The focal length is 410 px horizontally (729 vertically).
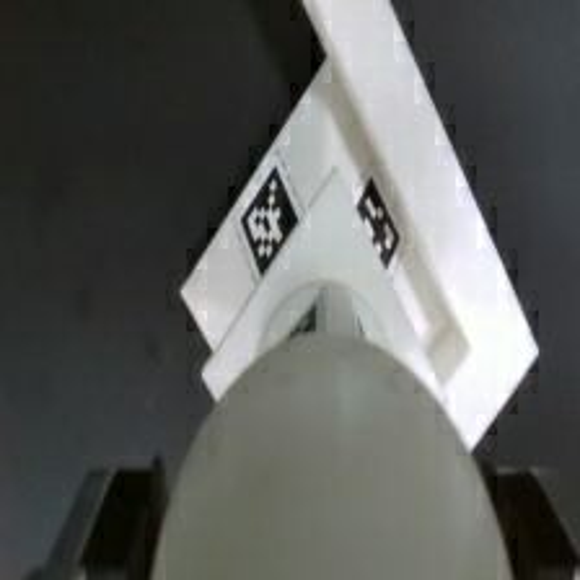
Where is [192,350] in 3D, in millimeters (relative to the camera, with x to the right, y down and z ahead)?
(-48, 18, 194)

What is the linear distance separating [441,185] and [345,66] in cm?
4.4

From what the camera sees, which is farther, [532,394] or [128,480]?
[532,394]

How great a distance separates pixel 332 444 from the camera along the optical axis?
6.3 cm

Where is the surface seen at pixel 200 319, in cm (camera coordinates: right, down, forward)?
(-4.2, 0.9, 18.3)

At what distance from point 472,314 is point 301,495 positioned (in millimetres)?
124

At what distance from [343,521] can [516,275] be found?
16.4 cm

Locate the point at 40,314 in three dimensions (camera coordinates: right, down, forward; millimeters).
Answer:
(-119, 8, 192)

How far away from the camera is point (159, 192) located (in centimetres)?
18.5

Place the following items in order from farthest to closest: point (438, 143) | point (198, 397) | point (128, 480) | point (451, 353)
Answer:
point (198, 397)
point (451, 353)
point (438, 143)
point (128, 480)

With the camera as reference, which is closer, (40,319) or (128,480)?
(128,480)

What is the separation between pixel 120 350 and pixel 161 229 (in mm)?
39

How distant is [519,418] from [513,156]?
71 millimetres

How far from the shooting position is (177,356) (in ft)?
0.64

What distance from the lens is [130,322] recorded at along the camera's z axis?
0.19 metres

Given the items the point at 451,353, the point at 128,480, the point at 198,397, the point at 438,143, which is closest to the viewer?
the point at 128,480

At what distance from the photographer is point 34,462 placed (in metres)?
0.20

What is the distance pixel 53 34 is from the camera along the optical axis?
176 millimetres

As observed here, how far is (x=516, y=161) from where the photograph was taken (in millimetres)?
184

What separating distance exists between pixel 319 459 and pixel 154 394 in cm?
15.3

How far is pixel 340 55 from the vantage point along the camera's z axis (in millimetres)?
149

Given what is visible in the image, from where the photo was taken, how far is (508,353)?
6.51 inches

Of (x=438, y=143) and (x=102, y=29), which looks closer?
(x=438, y=143)
